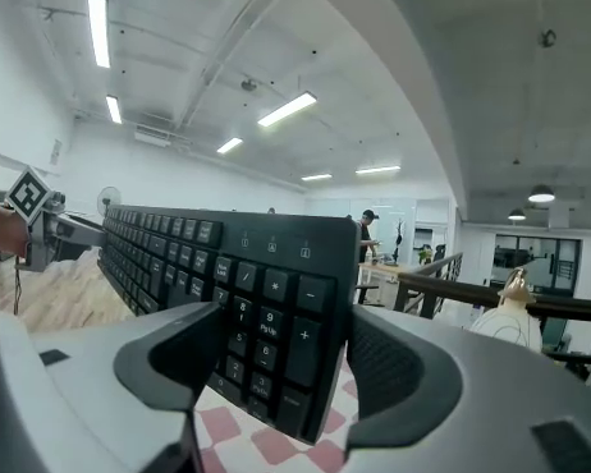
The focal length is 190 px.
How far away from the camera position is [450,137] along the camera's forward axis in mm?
1423

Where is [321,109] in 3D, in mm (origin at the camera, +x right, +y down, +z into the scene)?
(560, -2564, 3413)

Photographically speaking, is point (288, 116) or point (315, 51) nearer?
point (315, 51)

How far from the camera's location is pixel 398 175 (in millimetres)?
5141

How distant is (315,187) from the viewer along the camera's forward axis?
7.225m

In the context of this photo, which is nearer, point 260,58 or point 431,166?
point 260,58

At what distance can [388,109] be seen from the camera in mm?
3067

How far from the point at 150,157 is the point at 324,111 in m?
4.741

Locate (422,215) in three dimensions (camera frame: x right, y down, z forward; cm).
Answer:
(349.3, -50.2, 479.6)

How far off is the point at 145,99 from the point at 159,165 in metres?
1.964

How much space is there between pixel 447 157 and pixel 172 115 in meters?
5.539

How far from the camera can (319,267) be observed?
100 mm

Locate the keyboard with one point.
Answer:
(261, 310)

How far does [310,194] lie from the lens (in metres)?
7.369

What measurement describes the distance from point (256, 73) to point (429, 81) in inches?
110.64

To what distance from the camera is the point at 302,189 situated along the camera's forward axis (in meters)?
7.188

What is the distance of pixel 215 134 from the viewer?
4.821 meters

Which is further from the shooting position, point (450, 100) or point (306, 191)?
point (306, 191)
